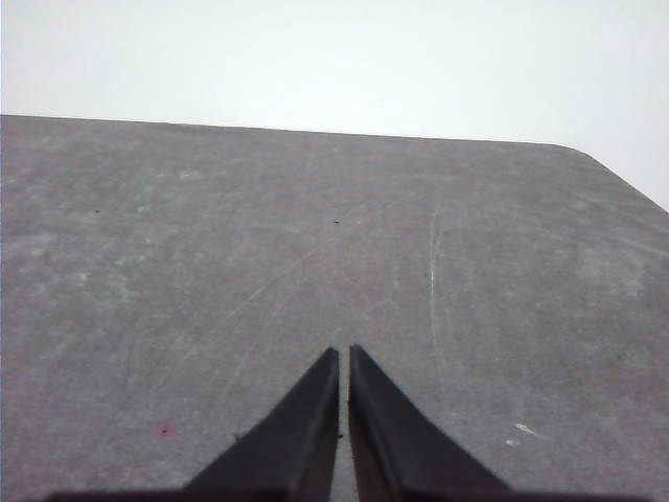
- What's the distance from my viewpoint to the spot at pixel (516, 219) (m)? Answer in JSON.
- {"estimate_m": 0.500}
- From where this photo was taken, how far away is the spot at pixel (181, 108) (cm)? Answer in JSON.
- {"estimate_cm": 70.1}
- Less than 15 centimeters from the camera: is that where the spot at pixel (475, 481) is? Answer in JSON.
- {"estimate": true}
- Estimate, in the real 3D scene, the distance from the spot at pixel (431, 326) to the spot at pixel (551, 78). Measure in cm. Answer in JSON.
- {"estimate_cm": 52.6}
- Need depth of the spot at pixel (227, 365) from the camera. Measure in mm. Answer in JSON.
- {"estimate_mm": 290}
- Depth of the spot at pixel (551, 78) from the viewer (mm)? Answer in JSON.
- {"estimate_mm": 693}
